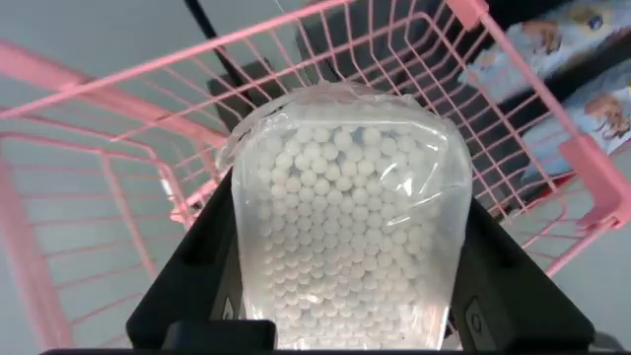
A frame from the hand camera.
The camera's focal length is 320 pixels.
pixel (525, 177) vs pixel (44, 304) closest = pixel (44, 304)
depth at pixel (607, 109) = 0.403 m
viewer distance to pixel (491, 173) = 0.513 m
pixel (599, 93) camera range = 0.418 m
